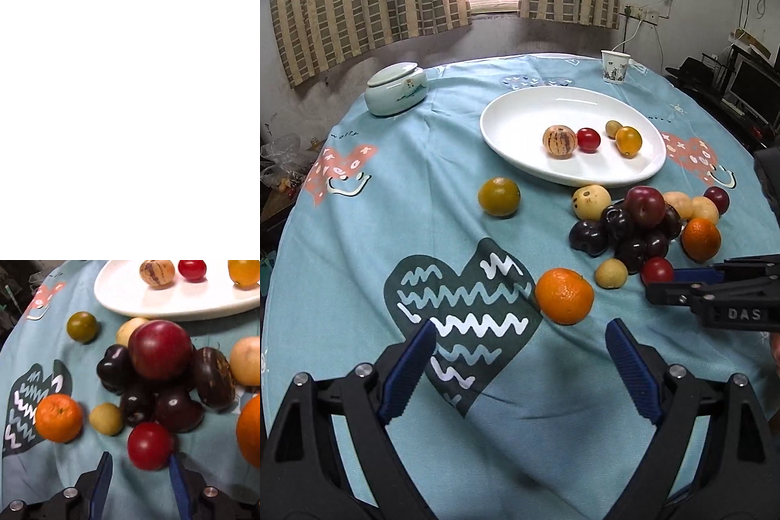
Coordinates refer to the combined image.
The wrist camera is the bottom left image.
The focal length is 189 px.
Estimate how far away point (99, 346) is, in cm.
20.1
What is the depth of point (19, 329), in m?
0.343
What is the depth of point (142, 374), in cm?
11.1
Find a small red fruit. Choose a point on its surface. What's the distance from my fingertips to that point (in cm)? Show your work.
Where the fingertips would meet: at (142, 460), depth ≈ 12.9 cm
Small red fruit: at (150, 446), depth ≈ 11.1 cm
Ahead = object depth − fingertip depth = 11.1 − 12.9 = -1.8 cm
Right of the fingertips ≈ 0.4 cm
Down from the fingertips ≈ -1.4 cm
Straight-line distance = √(ahead² + right² + down²) = √((-1.8)² + 0.4² + (-1.4)²) = 2.3 cm
